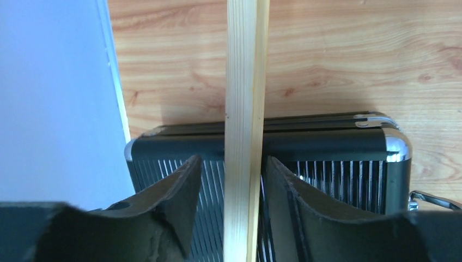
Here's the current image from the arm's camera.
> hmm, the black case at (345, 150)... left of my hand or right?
right
